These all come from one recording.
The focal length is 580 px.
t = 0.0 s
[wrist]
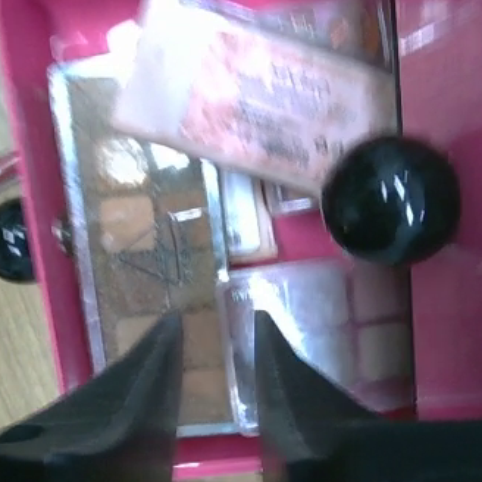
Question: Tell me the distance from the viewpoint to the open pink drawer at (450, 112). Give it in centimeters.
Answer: 12.4 centimeters

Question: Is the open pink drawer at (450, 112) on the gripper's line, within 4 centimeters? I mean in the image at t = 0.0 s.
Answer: Nope

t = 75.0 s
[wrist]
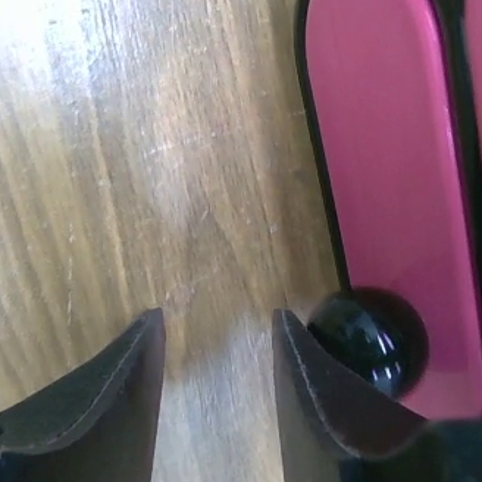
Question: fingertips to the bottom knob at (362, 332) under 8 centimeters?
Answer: Yep

